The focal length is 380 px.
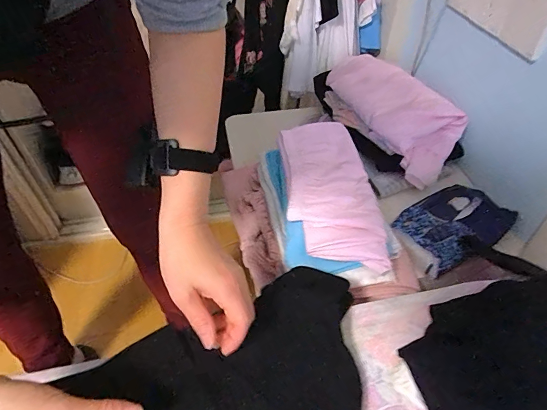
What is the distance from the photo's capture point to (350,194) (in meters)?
0.570

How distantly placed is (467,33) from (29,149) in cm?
109.0

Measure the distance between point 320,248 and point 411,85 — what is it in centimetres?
42.7

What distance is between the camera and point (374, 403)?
36.4cm

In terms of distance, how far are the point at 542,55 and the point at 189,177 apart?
516 millimetres

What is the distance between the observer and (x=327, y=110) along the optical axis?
2.666 ft

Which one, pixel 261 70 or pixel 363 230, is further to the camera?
pixel 261 70

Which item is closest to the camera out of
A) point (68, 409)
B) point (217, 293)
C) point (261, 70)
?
point (68, 409)

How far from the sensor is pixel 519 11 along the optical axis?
1.669ft

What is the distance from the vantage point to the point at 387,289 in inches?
20.59

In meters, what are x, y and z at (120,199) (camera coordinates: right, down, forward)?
(-0.236, -0.009, 0.601)

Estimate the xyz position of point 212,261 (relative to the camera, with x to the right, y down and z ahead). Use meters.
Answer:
(-0.057, 0.053, 0.359)

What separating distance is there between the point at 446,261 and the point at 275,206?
274mm

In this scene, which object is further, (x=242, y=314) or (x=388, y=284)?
(x=388, y=284)

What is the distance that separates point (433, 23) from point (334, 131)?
315 millimetres

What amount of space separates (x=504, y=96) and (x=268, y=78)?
666mm

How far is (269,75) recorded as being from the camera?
3.590ft

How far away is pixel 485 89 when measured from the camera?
0.638 metres

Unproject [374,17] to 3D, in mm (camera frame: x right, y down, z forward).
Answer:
(240, -445, 862)

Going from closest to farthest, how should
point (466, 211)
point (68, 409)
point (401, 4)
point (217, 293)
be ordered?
point (68, 409) → point (217, 293) → point (466, 211) → point (401, 4)

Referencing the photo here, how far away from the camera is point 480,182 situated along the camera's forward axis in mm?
703

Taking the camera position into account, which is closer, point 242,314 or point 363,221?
point 242,314

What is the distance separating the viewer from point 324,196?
0.567m
